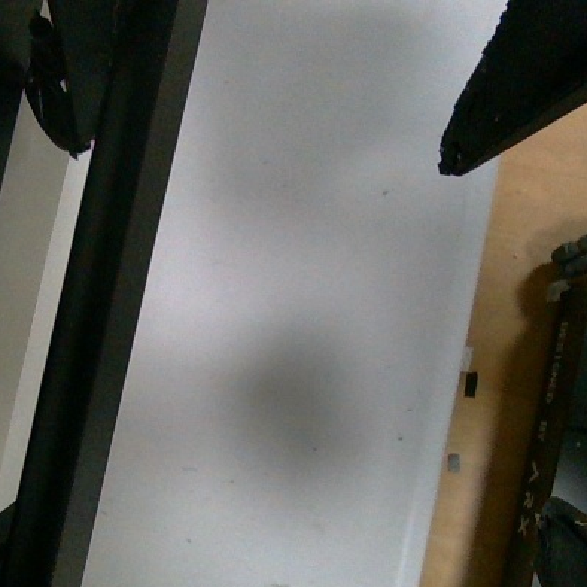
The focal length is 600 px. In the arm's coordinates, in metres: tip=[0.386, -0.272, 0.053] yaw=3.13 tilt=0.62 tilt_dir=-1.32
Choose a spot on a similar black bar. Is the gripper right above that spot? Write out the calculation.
Similar black bar: at (103, 298)
Going straight down, the gripper lands at: (315, 447)
Error right in the picture ≈ -0.019 m
Error up in the picture ≈ 0.027 m
Picture right, in the arm's axes = (cos(yaw), sin(yaw)) = (cos(3.13), sin(3.13)) = (-1.000, 0.012)
Picture up, in the arm's axes = (-sin(yaw), cos(yaw)) = (-0.012, -1.000)
Move = error right × picture right + error up × picture up = -0.019 × (-1.000, 0.012) + 0.027 × (-0.012, -1.000) = (0.019, -0.027) m
New position = tip + move = (0.386, -0.272) + (0.019, -0.027) = (0.405, -0.299) m
Distance to move = √(0.019² + (-0.027)²) = 0.033 m
Lined up (within 0.02 m)? 0.033 ≥ 0.02, so no
